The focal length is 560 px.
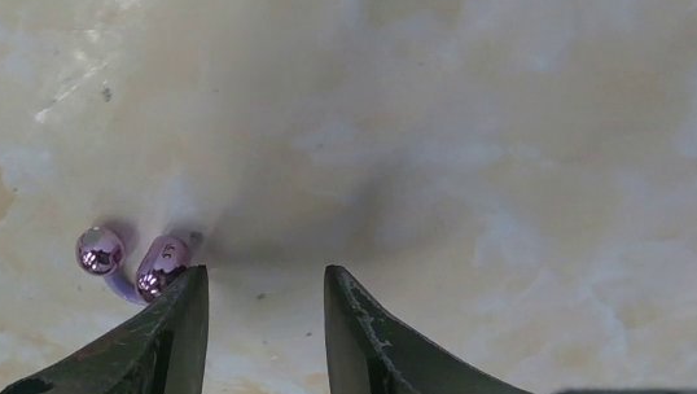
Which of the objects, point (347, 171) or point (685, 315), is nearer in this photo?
point (347, 171)

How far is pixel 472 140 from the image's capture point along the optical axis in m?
0.15

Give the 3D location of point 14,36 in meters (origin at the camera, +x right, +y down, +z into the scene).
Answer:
(-0.078, -0.037, 0.122)

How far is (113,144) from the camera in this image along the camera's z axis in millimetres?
136

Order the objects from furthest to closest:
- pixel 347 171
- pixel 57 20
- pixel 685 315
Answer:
1. pixel 685 315
2. pixel 347 171
3. pixel 57 20

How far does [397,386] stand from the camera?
2.90 inches

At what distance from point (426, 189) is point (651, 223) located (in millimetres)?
64

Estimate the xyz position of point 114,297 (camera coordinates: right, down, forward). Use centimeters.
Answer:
(-6.7, 2.9, 15.4)

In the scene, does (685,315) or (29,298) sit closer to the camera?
(29,298)

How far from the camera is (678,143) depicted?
154mm

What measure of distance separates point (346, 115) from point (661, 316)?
4.54 inches

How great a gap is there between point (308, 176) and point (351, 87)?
0.03 meters

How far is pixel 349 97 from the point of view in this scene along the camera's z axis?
0.14 m

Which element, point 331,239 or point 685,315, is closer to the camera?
point 331,239

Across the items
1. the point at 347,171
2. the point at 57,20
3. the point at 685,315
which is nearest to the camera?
the point at 57,20

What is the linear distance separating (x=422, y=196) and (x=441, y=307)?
0.122 feet

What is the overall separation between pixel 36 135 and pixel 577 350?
0.549 feet

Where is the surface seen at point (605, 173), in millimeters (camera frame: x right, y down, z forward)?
(67, -6, 155)

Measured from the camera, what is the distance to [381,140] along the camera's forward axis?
0.14 metres

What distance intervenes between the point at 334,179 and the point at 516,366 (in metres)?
0.09

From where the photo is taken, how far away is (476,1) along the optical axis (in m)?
0.13

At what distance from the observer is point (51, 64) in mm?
125

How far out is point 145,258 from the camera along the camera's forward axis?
0.15 metres
